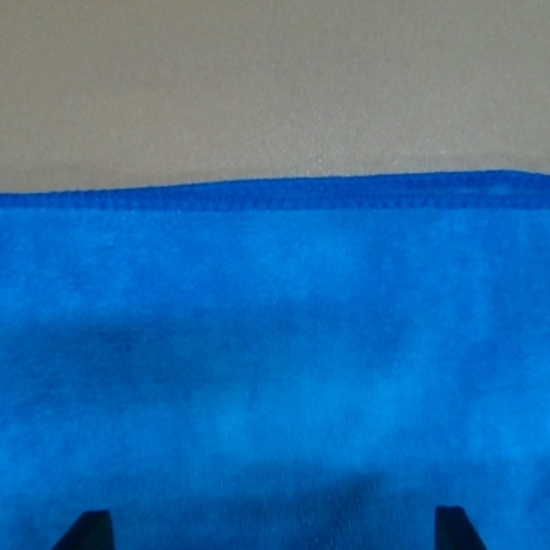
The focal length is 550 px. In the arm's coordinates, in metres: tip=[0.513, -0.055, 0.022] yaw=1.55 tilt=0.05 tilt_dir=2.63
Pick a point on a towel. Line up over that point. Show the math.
Towel: pixel (278, 361)
Going straight down, the gripper lands at: (277, 489)
Error right in the picture ≈ 0.001 m
Error up in the picture ≈ 0.044 m
Picture right, in the arm's axes = (cos(yaw), sin(yaw)) = (cos(1.55), sin(1.55)) = (0.021, 1.000)
Picture up, in the arm's axes = (-sin(yaw), cos(yaw)) = (-1.000, 0.021)
Move = error right × picture right + error up × picture up = 0.001 × (0.021, 1.000) + 0.044 × (-1.000, 0.021) = (-0.044, 0.002) m
Goal = tip + move = (0.513, -0.055) + (-0.044, 0.002) = (0.469, -0.053) m
Length of the move = √((-0.044)² + 0.002²) = 0.044 m
Lined up to begin with (within 0.02 m)? 0.044 ≥ 0.02, so no
